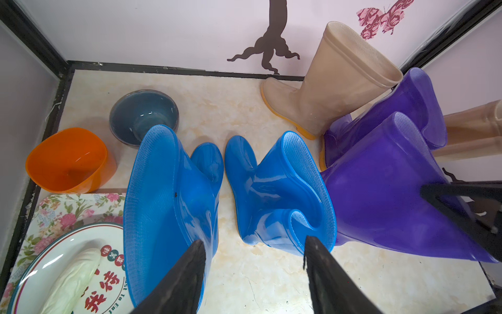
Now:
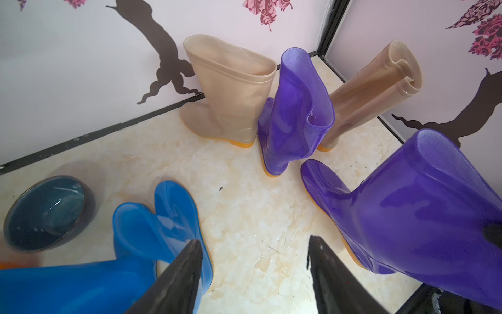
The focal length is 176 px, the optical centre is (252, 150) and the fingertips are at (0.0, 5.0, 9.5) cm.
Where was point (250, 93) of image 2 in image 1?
[361, 90]
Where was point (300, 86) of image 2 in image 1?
[416, 103]
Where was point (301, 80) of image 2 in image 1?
[421, 98]
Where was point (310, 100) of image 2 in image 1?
[425, 117]
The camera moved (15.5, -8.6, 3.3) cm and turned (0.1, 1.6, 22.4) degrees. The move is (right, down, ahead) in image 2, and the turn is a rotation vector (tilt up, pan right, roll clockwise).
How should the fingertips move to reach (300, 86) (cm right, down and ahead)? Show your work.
Match in image 1: (416, 103)
Lens distortion: small
Without the rotation = (416, 103) rotated by (-0.1, -1.6, -22.4) degrees = (378, 48)
Shift in x = 378 - 300 = 78 px
Pixels from centre = 378 - 252 = 126 px
Depth = (focal length · move right - pixels from centre · move ahead) / shift = (176 · 15.5 - 126 · 3.3) / 78 = (2728 - 415.8) / 78 = 2312.2 / 78 = 29.6 cm
Right of the camera ≈ 7.9 cm
Down from the camera ≈ -10.1 cm
From the fingertips = (right, down, depth) - fingertips = (7.9, -10.1, 29.6) - (0.0, 5.0, 9.5) = (7.9, -15.1, 20.1) cm
If I closed now, would that point be between the fingertips? no
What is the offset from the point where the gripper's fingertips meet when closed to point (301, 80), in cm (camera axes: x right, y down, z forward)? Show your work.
Match in image 1: (421, 98)
Lens distortion: small
Without the rotation = (421, 98) rotated by (-0.1, -1.6, -22.4) degrees = (380, 41)
Shift in x = 380 - 301 = 79 px
Pixels from centre = 380 - 252 = 128 px
Depth = (focal length · move right - pixels from centre · move ahead) / shift = (176 · 15.5 - 128 · 3.3) / 79 = (2728 - 422.4) / 79 = 2305.6 / 79 = 29.2 cm
Right of the camera ≈ 8.1 cm
Down from the camera ≈ -10.8 cm
From the fingertips = (right, down, depth) - fingertips = (8.1, -10.8, 29.2) - (0.0, 5.0, 9.5) = (8.1, -15.8, 19.7) cm
If I closed now, would that point be between the fingertips? no
